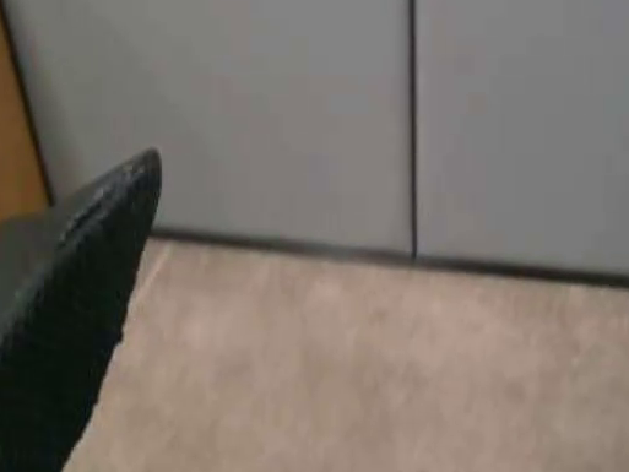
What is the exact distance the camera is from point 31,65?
86.9 cm

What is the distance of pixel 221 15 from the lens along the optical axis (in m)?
0.752

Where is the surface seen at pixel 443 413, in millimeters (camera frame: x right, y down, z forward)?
(139, 142, 646)

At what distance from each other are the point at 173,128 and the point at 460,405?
18.94 inches

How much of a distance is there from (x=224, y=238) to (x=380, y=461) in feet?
1.300

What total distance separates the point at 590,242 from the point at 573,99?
159 mm

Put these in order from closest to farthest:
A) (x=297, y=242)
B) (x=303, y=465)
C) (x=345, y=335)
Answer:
(x=303, y=465) < (x=345, y=335) < (x=297, y=242)

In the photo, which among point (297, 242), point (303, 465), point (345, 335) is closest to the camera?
point (303, 465)

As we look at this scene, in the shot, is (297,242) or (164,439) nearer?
(164,439)

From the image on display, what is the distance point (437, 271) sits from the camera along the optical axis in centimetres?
81.1

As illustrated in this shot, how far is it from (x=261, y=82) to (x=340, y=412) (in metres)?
0.331

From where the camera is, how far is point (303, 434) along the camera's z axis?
651 mm

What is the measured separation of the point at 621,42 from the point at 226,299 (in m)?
0.542

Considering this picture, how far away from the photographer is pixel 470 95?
0.704 meters

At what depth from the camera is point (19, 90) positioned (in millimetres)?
886

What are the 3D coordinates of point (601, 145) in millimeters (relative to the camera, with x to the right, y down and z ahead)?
(343, -80, 682)

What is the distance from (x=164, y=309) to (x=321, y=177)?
24.6 centimetres

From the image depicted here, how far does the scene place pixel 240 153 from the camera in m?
0.844

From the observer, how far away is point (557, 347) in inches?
27.23

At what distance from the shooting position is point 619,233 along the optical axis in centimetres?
72.9

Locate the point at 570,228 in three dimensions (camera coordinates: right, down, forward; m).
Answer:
(0.330, -0.006, 0.747)

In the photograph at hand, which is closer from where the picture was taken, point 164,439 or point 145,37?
point 164,439
